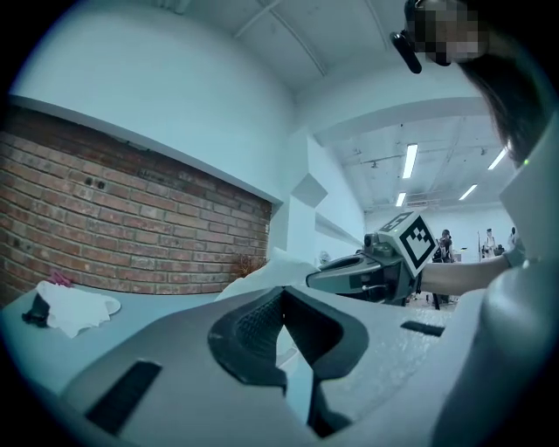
Is the point at <374, 258> at less than 30 cm from the camera? Answer yes or no.
Yes.
Is the point at <314, 278> at less than 41 cm from the camera? Answer yes or no.
Yes.
Is the point at <195, 237> at less than 30 cm from the camera? Answer yes or no.
No.
